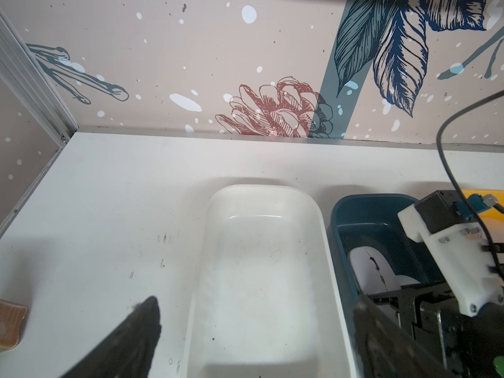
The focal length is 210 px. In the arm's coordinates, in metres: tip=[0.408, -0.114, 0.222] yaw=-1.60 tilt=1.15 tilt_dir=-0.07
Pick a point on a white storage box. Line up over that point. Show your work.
White storage box: at (321, 237)
Spot straight below the gripper: (239, 345)
Error right in the image: about 0.099 m
Error up in the image: about 0.104 m
Image right, in the arm's axes = (cos(yaw), sin(yaw)) = (cos(-1.60), sin(-1.60)) = (-0.029, -1.000)
Image up, in the arm's axes = (-sin(yaw), cos(yaw)) = (1.000, -0.029)
Move = error right * image right + error up * image up = 0.099 * (-0.029, -1.000) + 0.104 * (1.000, -0.029) = (0.101, -0.102) m
New position = tip + move = (0.408, -0.114) + (0.101, -0.102) = (0.509, -0.216) m
Distance to move = sqrt(0.101^2 + (-0.102)^2) = 0.144 m
Lined up before the move (within 0.02 m)? 0.144 >= 0.02, so no
